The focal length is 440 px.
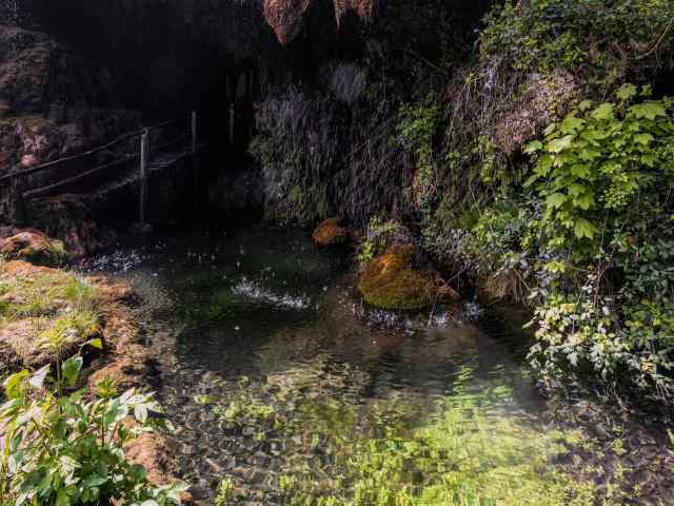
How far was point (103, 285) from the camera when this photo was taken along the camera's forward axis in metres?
7.35

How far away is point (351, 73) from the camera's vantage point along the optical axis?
9525mm

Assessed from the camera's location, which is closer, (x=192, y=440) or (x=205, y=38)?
(x=192, y=440)

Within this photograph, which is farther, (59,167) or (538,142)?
(59,167)

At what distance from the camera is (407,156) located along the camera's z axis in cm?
785

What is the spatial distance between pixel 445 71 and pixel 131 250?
7.49 meters

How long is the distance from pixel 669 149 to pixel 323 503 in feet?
13.1

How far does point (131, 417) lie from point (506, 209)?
15.0 ft

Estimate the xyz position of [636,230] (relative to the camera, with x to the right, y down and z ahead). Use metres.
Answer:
(2.70, -0.20, 4.09)

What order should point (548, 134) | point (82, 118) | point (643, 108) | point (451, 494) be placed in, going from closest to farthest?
point (451, 494) < point (643, 108) < point (548, 134) < point (82, 118)

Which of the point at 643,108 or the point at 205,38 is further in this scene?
the point at 205,38

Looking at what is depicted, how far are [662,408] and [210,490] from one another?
377 centimetres

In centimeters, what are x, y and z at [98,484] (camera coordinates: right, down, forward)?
(-116, 112, 210)

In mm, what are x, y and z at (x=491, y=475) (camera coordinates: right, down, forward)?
(1132, 1639, 3292)

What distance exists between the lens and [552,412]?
397 centimetres

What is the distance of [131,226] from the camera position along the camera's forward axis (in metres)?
11.7

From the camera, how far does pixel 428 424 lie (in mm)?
3921

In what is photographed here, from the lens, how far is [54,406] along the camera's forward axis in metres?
2.60

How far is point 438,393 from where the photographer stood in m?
4.42

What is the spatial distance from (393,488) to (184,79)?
16.7m

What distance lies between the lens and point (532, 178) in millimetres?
4464

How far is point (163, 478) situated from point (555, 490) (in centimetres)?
279

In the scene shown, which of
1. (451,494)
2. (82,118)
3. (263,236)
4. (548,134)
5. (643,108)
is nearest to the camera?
(451,494)
